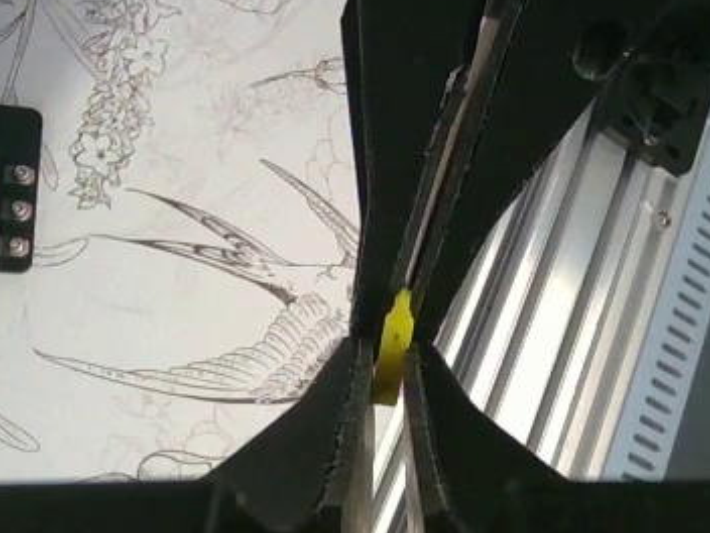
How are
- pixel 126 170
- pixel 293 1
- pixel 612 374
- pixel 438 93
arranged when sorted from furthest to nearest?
pixel 612 374, pixel 293 1, pixel 126 170, pixel 438 93

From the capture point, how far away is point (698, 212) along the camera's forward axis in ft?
1.511

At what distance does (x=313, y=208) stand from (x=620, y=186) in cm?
18.6

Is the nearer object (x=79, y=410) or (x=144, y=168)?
(x=79, y=410)

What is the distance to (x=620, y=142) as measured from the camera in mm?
446

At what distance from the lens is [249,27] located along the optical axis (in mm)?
385

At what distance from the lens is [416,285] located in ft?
0.477

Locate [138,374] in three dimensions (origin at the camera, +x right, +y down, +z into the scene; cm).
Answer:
(-9.2, 4.6, 34.4)

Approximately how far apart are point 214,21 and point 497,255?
7.23 inches

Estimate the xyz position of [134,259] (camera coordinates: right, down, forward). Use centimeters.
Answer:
(-9.6, -0.3, 35.0)

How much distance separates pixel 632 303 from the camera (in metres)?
0.434

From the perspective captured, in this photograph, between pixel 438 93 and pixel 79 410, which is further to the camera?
pixel 79 410

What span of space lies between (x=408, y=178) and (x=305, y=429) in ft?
0.162

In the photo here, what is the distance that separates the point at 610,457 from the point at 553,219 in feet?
0.431

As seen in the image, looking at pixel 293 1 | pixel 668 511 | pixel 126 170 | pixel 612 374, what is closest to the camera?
pixel 668 511

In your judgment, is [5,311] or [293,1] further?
[293,1]

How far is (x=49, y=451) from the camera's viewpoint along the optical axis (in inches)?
12.89

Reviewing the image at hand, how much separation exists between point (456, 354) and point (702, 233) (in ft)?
0.587

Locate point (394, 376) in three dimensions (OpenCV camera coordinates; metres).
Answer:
(0.006, 0.018, 0.126)

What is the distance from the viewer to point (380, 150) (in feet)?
0.420

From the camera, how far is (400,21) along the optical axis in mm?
113

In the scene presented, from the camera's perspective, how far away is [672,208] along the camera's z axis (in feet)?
1.489

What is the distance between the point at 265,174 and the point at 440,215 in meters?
0.251
